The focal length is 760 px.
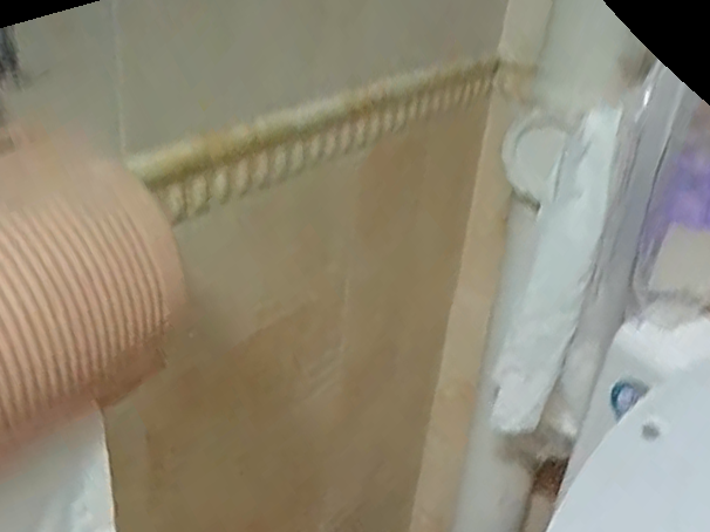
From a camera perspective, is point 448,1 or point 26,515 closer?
point 26,515

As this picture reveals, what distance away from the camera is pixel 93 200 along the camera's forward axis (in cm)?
54.0

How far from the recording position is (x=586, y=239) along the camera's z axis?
0.751m

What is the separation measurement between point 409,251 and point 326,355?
0.194 metres

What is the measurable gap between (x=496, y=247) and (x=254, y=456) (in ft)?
1.718

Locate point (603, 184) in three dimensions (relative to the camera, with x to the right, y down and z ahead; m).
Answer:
(0.240, -0.078, 0.730)

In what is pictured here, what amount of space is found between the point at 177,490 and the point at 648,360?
1.629 feet

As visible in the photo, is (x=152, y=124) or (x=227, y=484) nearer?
(x=152, y=124)

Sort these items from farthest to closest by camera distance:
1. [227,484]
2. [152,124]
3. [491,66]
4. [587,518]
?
[491,66], [227,484], [587,518], [152,124]

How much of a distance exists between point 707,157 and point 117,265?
54.8 centimetres

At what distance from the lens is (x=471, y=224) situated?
1.112 m

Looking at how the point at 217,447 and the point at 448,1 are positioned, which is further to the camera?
the point at 448,1

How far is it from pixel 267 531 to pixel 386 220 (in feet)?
1.361

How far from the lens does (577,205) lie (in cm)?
74.0

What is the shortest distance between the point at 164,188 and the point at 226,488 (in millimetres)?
408

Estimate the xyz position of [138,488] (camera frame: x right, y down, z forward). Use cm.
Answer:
(-20.7, 21.2, 72.5)

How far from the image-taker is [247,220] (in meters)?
0.724

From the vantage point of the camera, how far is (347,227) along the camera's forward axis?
2.856 feet

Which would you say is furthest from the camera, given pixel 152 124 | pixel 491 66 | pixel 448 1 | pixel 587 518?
pixel 448 1

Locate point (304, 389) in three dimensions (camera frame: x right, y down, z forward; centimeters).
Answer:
(-6.0, 14.6, 89.4)

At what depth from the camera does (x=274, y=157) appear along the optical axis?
0.710m

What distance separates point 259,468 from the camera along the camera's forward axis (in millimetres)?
883

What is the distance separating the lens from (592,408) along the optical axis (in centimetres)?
78.9
